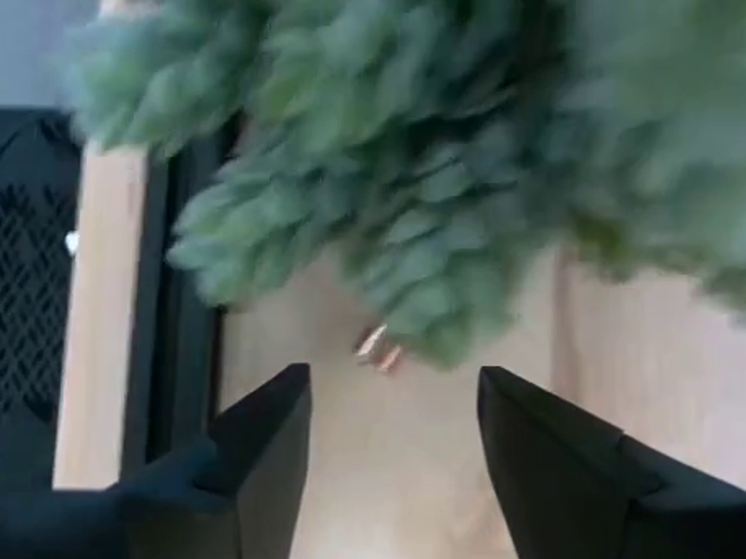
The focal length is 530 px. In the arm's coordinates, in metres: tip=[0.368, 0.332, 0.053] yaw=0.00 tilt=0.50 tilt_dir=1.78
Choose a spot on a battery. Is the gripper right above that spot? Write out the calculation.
Battery: pixel (377, 347)
Going straight down, the gripper lands at: (405, 387)
Offset right in the picture ~ -0.007 m
Offset up in the picture ~ 0.011 m
Picture right, in the arm's axes = (cos(yaw), sin(yaw)) = (cos(0.00), sin(0.00)) = (1.000, 0.000)
Picture up, in the arm's axes = (-sin(yaw), cos(yaw)) = (0.000, 1.000)
Move = offset right * picture right + offset up * picture up = -0.007 * (1.000, 0.000) + 0.011 * (0.000, 1.000) = (-0.007, 0.011) m
Target = tip + move = (0.368, 0.332) + (-0.007, 0.011) = (0.361, 0.343) m
Distance to move = sqrt((-0.007)**2 + 0.011**2) = 0.013 m
Lined up (within 0.02 m)? 0.013 < 0.02, so yes
